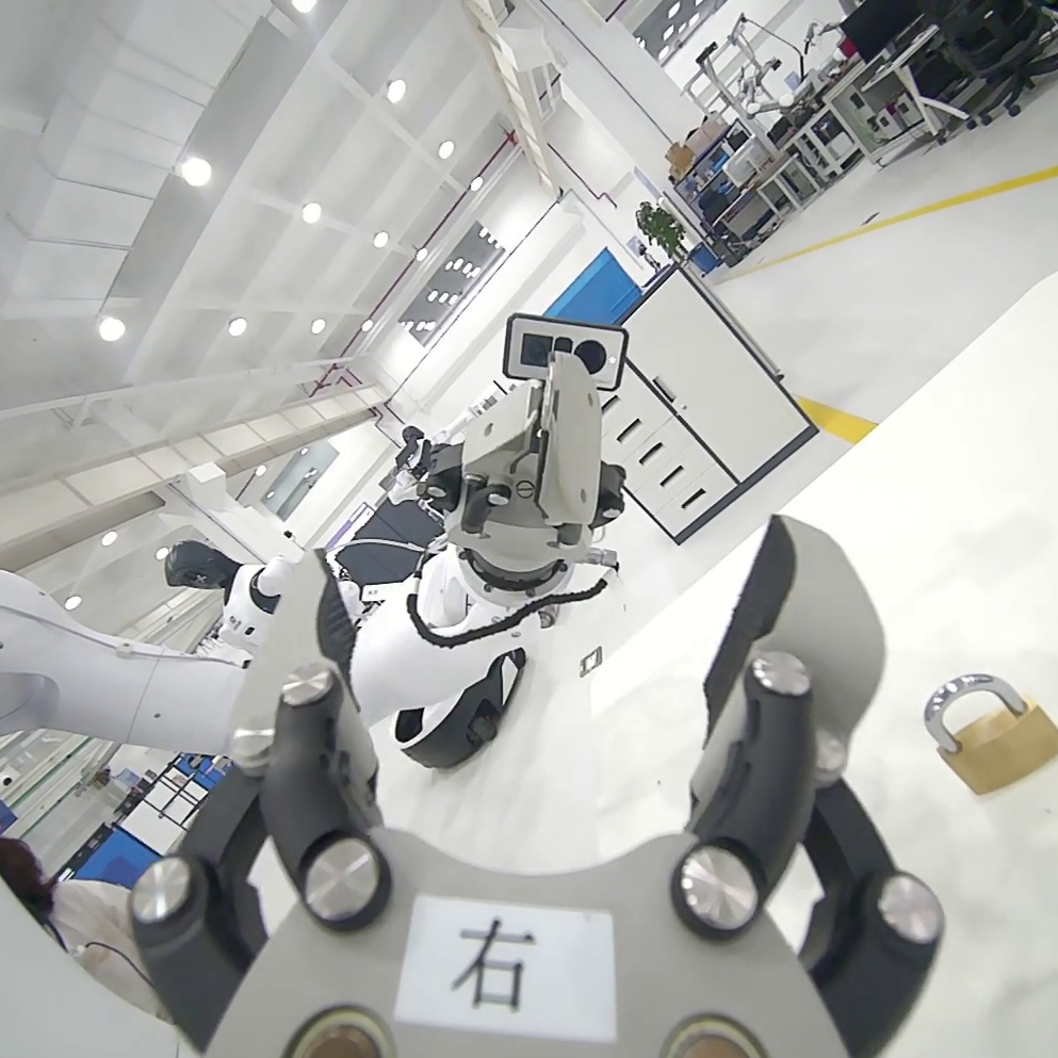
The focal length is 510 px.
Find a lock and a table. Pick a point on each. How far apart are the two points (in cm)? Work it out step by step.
Lock: pixel (1005, 745), depth ≈ 20.5 cm
Table: pixel (1050, 446), depth ≈ 31.0 cm
Gap in the image plane ≈ 19.5 cm
Depth gap = 31.0 − 20.5 = 10.5 cm
Straight-line distance = √(gap in the image plane² + depth gap²) = √(19.5² + 10.5²) = 22.1 cm
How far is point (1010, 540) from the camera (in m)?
0.29
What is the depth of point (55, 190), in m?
2.59
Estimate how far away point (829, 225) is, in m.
4.22
